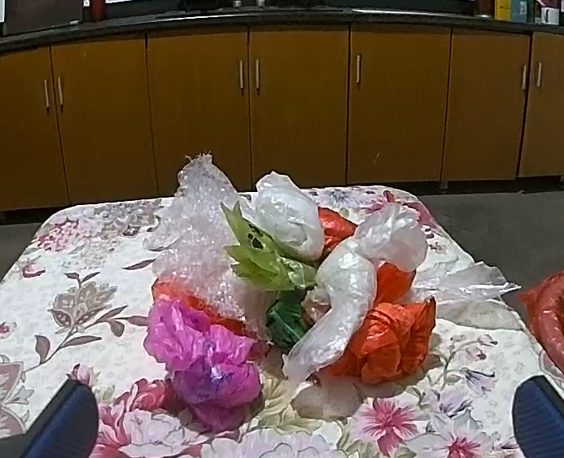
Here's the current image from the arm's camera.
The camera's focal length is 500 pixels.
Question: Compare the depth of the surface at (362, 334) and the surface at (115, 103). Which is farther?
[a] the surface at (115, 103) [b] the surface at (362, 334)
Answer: a

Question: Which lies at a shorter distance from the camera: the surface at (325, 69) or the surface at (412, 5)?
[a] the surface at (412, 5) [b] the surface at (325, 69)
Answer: b

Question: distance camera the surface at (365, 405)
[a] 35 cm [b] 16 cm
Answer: a

